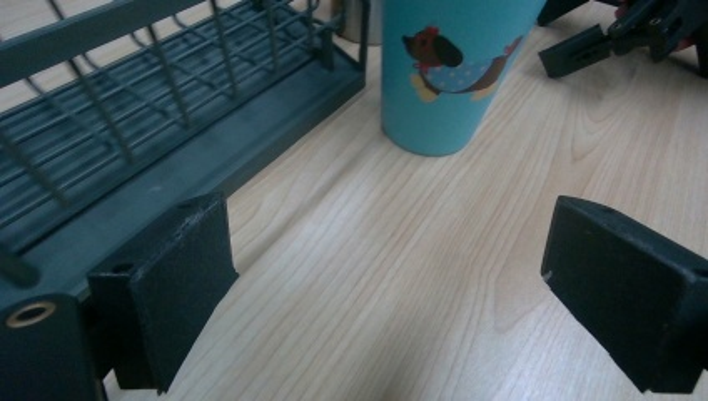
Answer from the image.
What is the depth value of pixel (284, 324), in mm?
Pixel (284, 324) sits about 154 mm away.

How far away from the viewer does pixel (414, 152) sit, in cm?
21.8 cm.

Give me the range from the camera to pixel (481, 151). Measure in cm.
22.3 cm from the camera.

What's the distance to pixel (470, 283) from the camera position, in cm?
Its depth is about 16.9 cm.

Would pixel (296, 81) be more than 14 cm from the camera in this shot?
Yes.

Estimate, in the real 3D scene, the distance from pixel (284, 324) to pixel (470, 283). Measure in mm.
86 mm

